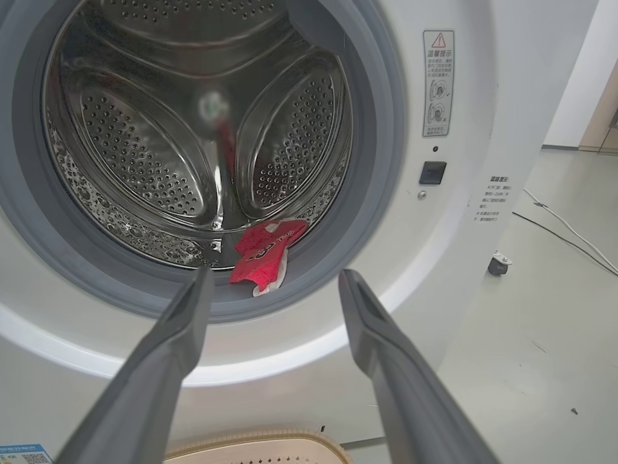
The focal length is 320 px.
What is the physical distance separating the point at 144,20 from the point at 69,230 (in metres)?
0.372

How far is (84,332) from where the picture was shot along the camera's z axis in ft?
0.953

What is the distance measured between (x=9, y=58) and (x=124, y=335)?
0.824 feet

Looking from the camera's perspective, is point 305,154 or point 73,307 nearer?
point 73,307

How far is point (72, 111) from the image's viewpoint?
0.495 m

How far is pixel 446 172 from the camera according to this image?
304 millimetres

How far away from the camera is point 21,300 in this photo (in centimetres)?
26.0

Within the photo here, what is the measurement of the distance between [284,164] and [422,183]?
1.217ft

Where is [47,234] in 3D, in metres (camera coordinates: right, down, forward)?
(-0.219, 0.001, 0.243)

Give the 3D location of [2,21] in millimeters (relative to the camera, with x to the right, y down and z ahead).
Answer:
(-189, -131, 174)

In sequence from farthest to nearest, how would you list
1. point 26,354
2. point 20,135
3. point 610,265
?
point 610,265 > point 26,354 > point 20,135

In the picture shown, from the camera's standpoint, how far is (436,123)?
11.02 inches

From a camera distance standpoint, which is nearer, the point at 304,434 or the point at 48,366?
the point at 48,366

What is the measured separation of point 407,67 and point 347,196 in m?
0.113

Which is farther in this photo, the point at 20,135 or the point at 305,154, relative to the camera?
the point at 305,154

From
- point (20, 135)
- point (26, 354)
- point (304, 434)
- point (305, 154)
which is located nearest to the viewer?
point (20, 135)

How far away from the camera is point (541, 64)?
0.260m

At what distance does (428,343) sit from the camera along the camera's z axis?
40.9 cm

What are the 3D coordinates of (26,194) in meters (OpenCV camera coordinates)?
(-0.219, -0.030, 0.224)

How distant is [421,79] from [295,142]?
1.234 feet

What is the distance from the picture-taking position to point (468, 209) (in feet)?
1.028

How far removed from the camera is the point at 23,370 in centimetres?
28.1

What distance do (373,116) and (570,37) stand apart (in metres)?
0.162
